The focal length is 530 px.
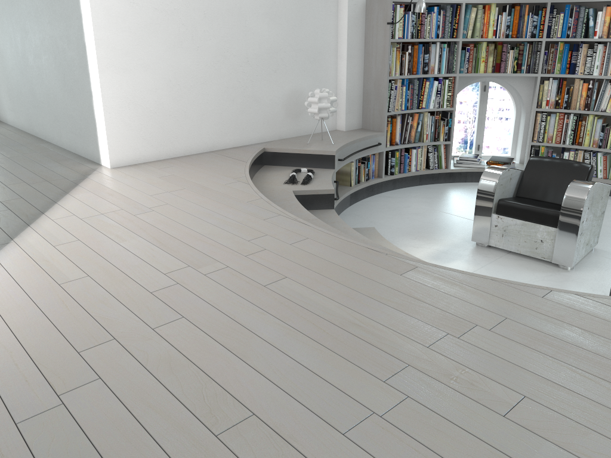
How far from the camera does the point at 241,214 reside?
10.5 feet

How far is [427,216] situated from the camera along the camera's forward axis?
17.2 feet

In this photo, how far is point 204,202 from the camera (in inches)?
135

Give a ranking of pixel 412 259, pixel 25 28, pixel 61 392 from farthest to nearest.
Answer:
pixel 25 28 > pixel 412 259 > pixel 61 392

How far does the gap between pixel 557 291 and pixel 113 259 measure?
6.68 feet

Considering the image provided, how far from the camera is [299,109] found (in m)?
5.50

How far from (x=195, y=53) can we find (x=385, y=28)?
2068 millimetres

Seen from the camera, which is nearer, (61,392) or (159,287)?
(61,392)

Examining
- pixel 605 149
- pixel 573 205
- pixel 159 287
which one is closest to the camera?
pixel 159 287

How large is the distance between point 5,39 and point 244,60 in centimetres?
281

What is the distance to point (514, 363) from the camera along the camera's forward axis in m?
1.76

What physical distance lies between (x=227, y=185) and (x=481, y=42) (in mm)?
3793

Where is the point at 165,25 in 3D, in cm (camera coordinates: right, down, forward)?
(-114, -153, 431)

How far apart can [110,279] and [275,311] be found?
803 mm

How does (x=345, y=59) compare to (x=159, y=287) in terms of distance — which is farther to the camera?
(x=345, y=59)

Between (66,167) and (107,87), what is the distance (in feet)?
2.49

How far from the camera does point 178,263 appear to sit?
253 cm

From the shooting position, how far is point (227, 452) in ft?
4.57

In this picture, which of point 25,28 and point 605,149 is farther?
point 605,149

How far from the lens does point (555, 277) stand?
156 inches

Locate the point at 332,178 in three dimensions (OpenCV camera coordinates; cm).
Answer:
(24, -31, 473)

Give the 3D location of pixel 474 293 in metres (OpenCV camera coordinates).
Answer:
(0.71, 0.34, 2.23)

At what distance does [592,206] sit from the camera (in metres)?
4.06
